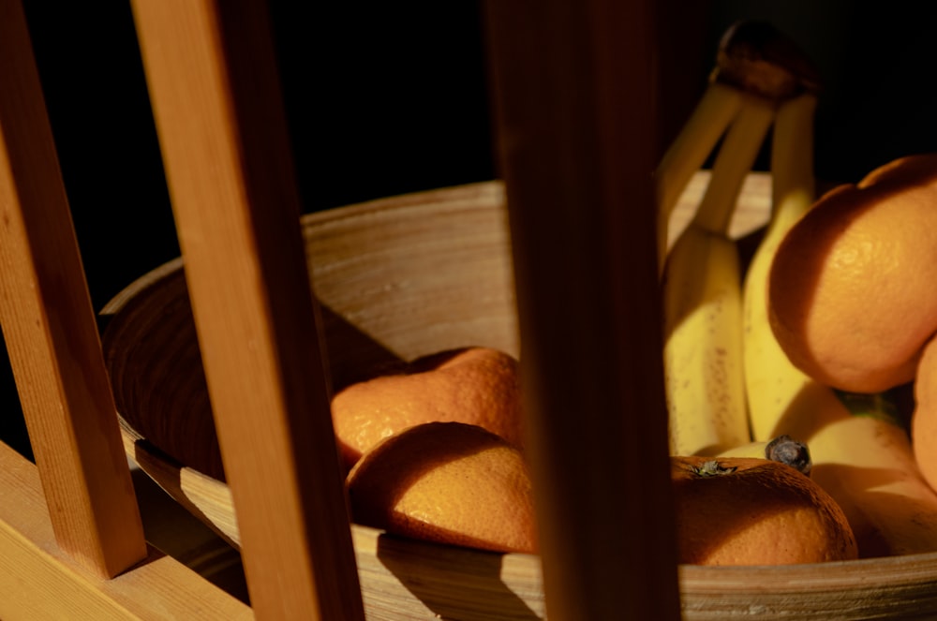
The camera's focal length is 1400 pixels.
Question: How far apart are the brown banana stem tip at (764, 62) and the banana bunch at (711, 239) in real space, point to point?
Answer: 7.9 cm.

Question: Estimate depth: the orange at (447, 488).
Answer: 41.1 cm.

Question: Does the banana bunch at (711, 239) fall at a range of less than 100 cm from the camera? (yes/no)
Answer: Yes.

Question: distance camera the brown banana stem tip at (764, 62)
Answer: 55.5 cm.

